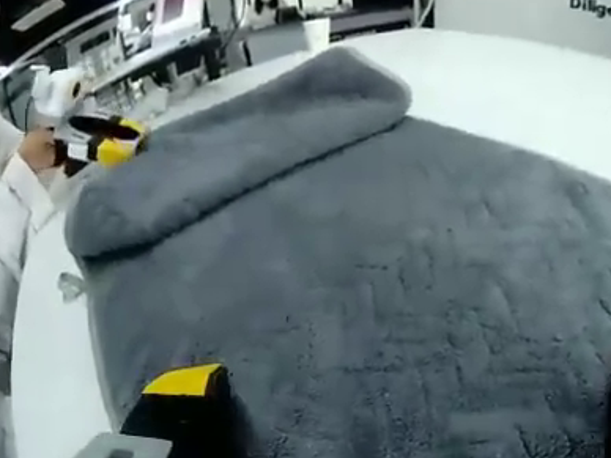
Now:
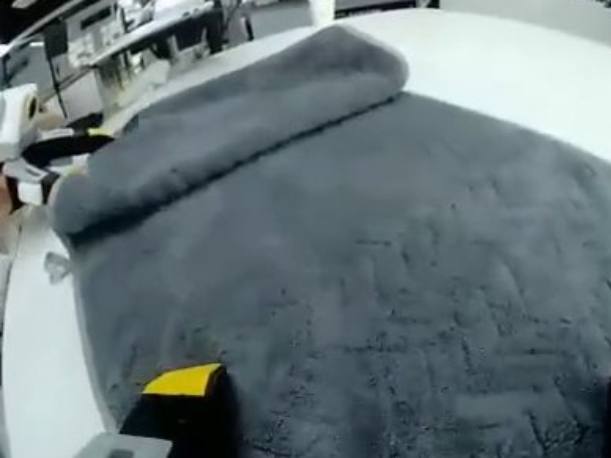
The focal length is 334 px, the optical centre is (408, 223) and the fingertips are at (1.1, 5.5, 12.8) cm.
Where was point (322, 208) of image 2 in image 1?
[324, 234]
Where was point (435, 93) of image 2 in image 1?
[437, 118]
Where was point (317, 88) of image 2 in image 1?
[321, 114]
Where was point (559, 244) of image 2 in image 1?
[552, 264]
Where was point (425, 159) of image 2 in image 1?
[423, 184]
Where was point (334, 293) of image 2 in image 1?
[336, 316]
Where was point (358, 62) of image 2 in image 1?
[360, 87]
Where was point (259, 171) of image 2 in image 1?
[267, 197]
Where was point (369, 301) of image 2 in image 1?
[368, 323]
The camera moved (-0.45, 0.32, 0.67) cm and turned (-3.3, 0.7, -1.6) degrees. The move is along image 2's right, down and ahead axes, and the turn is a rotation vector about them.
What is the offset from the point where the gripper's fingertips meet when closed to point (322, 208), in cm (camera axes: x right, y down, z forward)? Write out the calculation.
Same point in image 1: (324, 234)
Lens distortion: small
With the camera's turn undone = (324, 234) rotated by (3.3, -0.7, 1.6) degrees = (320, 212)
Disparity in y = 212 - 208 = 4 px, too small to triangulate
Depth ≈ 17.9 cm
Right of the camera ≈ -4.8 cm
Down from the camera ≈ -0.8 cm
From the fingertips = (right, down, depth) - fingertips = (-4.8, -0.8, 17.9) - (1.1, 5.5, 12.8) = (-5.9, -6.3, 5.1) cm
Between the fingers? no
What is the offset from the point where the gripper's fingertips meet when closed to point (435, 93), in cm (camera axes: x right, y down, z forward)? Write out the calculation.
Same point in image 1: (437, 118)
Lens distortion: small
With the camera's turn undone = (437, 118) rotated by (3.3, -0.7, 1.6) degrees = (437, 97)
Disparity in y = 97 - 93 = 4 px, too small to triangulate
Depth ≈ 31.9 cm
Right of the camera ≈ 2.7 cm
Down from the camera ≈ -13.2 cm
From the fingertips = (right, down, depth) - fingertips = (2.7, -13.2, 31.9) - (1.1, 5.5, 12.8) = (1.6, -18.7, 19.1) cm
Between the fingers? no
